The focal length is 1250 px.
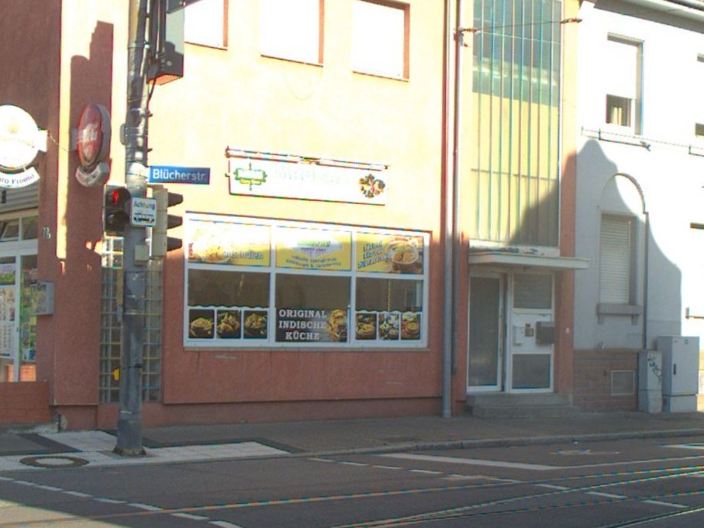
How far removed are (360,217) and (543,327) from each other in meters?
4.52

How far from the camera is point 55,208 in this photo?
668 inches

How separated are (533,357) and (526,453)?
6.92 metres

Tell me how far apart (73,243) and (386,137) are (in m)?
5.64

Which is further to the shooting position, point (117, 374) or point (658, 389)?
point (658, 389)

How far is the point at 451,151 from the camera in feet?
68.2

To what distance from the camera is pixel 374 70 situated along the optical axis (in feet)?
66.3

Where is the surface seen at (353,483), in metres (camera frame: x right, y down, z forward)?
(0.02, 2.12, 12.63)

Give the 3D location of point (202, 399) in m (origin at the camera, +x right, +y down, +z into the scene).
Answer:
(-2.14, 1.86, 17.98)

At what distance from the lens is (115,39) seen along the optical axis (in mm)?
17384

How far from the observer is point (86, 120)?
16.6 meters

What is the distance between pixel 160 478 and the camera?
1341cm

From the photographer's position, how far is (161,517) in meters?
9.97

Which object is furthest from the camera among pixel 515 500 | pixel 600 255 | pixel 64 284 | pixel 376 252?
pixel 600 255

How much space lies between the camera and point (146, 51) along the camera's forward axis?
15.6 meters

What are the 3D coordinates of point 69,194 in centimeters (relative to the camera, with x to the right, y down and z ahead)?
(-377, -87, 1687)

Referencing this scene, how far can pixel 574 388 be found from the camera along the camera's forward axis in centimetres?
2255

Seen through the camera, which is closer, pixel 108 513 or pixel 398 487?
pixel 108 513

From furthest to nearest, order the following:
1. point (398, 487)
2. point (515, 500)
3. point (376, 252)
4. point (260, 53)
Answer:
point (376, 252) > point (260, 53) > point (398, 487) > point (515, 500)

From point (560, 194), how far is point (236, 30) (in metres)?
7.00

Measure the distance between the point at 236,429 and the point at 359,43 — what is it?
6.24 metres

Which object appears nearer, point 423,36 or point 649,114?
point 423,36

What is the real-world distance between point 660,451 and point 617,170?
318 inches
